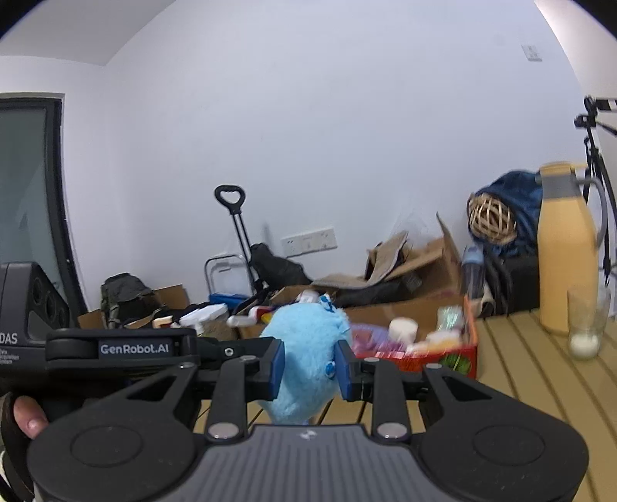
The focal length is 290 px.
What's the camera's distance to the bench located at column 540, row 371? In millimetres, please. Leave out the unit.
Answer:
320
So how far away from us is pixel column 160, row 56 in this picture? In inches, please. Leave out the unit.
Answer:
49.7
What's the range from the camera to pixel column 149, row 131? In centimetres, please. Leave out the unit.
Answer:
143.0
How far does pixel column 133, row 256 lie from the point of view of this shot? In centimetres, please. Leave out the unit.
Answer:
171.6
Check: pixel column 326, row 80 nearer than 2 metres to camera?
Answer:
yes
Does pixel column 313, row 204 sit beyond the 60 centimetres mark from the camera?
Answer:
yes
